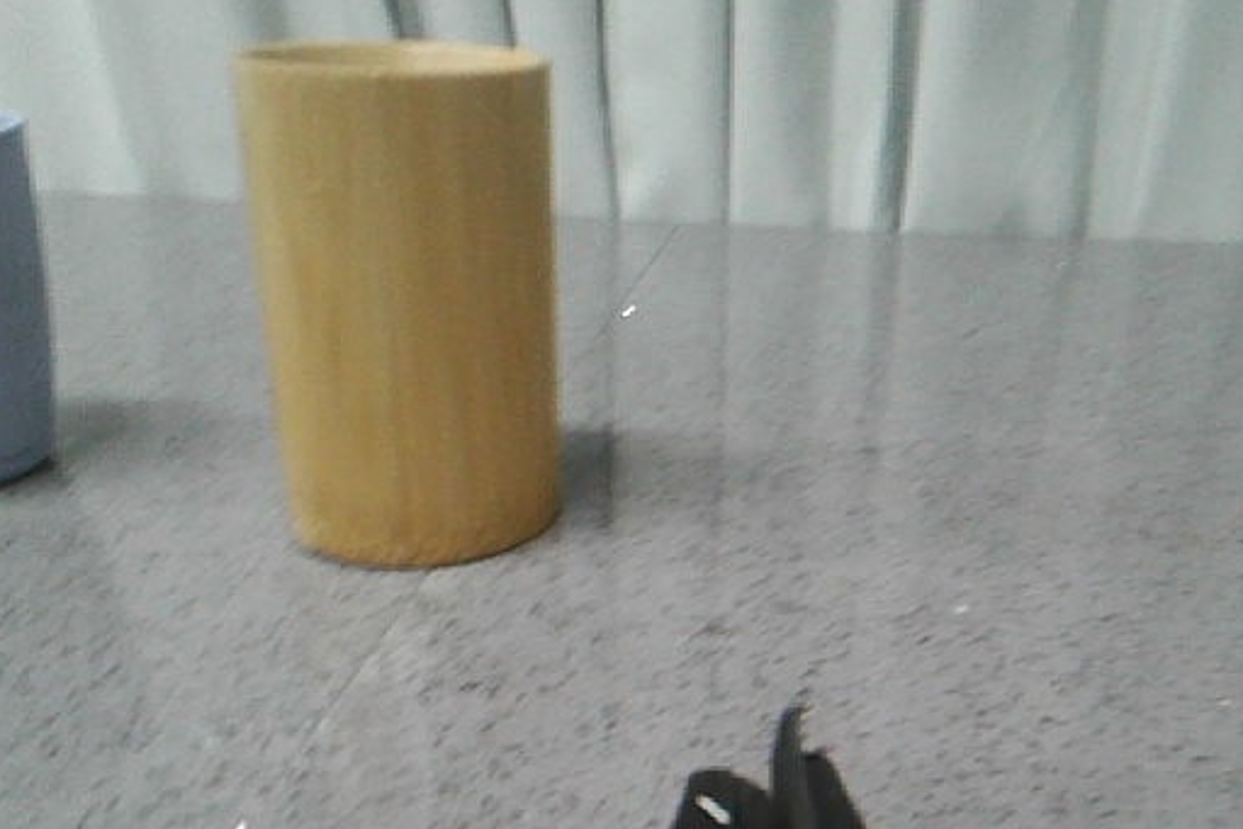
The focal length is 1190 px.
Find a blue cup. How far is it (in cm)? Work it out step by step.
Position in the image: (8, 295)
Edge pixels: (14, 117), (14, 482)
Size in the image = 482 - 117 = 365 px
Actual size ≈ 11.1 cm
Distance from the camera = focal length * actual size / size in the image = 1190 * 11.1 / 365 = 36.2 cm
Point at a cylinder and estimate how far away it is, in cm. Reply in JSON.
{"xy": [400, 300], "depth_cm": 30.5}
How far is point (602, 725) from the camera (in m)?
0.273
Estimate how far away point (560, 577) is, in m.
0.336
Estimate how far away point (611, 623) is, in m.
0.314
